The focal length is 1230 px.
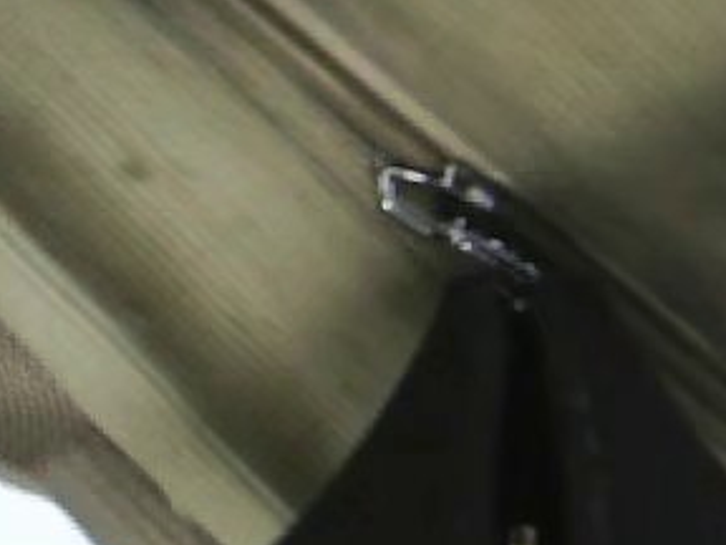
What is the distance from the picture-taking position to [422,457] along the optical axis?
0.290 ft

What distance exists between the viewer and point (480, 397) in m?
0.095

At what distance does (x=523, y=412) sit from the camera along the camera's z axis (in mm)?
110

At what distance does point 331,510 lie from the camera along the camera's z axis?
0.274 feet
